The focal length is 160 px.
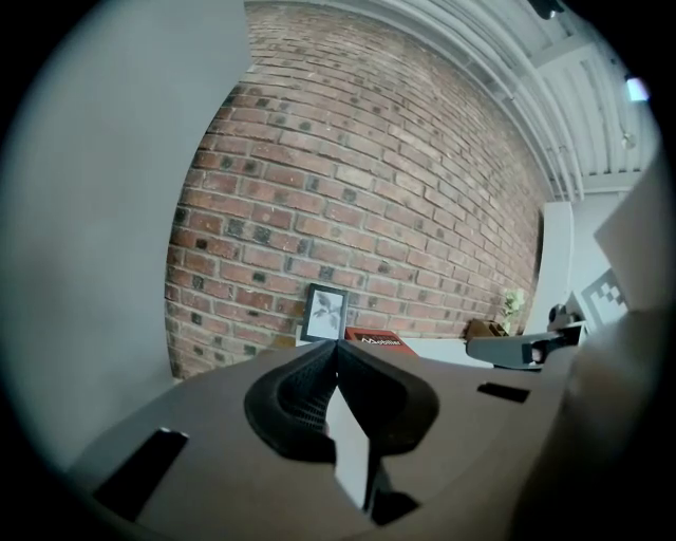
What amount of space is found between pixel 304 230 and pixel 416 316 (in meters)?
0.48

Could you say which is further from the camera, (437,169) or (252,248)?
(437,169)

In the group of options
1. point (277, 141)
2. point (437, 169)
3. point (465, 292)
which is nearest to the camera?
point (277, 141)

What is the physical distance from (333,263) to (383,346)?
25.6cm

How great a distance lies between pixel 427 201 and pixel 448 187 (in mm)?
135

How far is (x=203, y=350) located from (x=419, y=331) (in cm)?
76.2

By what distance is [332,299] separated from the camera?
1.395 ft

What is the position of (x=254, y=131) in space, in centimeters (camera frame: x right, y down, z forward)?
(-23.3, -38.7, 34.4)

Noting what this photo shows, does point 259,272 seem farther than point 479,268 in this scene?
No

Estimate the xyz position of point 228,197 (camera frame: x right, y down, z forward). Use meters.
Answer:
(-0.287, -0.187, 0.360)

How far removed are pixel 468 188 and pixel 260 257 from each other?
82.9 centimetres

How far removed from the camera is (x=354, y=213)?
0.44m

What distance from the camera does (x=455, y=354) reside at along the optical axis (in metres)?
0.44

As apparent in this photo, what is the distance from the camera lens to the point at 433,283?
52.8 cm

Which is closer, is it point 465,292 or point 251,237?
point 251,237

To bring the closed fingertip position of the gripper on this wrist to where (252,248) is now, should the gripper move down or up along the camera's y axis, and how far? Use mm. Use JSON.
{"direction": "up", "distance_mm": 101}

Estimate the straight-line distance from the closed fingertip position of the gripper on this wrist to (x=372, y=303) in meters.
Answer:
0.39

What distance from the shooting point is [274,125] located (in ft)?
1.16

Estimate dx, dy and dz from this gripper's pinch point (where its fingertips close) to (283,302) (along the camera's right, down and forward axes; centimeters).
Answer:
(-15.3, 4.7, 31.7)

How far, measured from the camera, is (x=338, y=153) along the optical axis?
1.318 ft

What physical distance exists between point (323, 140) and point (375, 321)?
0.58 metres

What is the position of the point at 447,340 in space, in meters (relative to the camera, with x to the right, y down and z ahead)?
(0.473, 0.315, 0.560)

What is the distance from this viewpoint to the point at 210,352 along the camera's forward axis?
0.40 meters

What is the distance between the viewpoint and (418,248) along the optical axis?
0.49 m

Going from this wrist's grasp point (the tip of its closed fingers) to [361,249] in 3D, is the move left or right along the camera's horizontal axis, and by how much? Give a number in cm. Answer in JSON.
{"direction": "right", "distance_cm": 6.7}

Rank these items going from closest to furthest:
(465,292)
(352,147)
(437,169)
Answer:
(352,147)
(437,169)
(465,292)

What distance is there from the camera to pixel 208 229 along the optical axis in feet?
1.18
